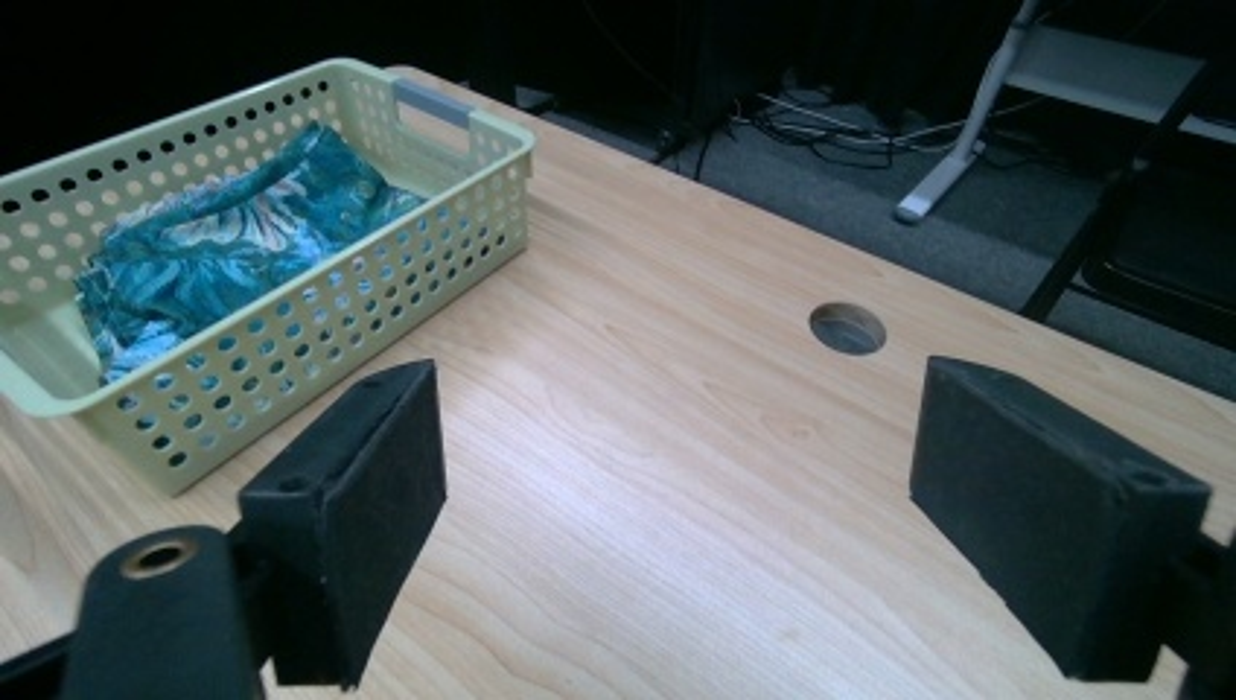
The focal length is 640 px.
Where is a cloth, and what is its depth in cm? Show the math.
Location: (220, 249)
Edge pixels: (85, 319), (360, 161)
Size in the image = sqrt((360 - 85)^2 + (319 - 161)^2) = 317 px
True size: about 20.1 cm
Depth = focal length * true size / size in the image = 640 * 20.1 / 317 = 40.6 cm
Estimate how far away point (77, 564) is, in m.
0.292
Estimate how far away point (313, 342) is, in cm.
33.6
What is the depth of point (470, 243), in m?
0.405
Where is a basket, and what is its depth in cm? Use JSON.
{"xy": [421, 243], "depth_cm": 36.6}
